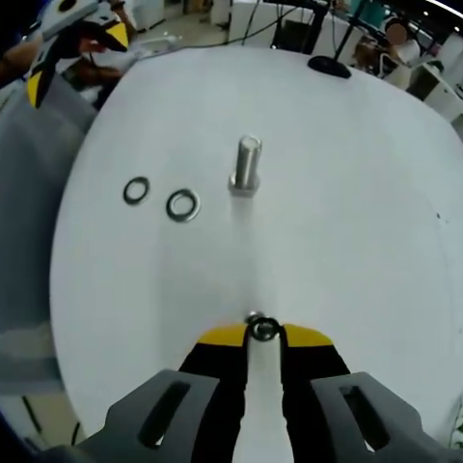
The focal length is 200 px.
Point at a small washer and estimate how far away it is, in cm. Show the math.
Position in the image: (181, 193)
Endpoints: (170, 218), (195, 193)
Span in the image = √((195 − 170)² + (218 − 193)²) = 35 px
Physical span ≈ 3.6 cm
Distance = focal length × physical span / span in the image = 200 × 3.6 / 35 = 20.6 cm
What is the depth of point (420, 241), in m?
0.234
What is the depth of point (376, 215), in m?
0.231
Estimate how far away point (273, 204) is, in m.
0.212
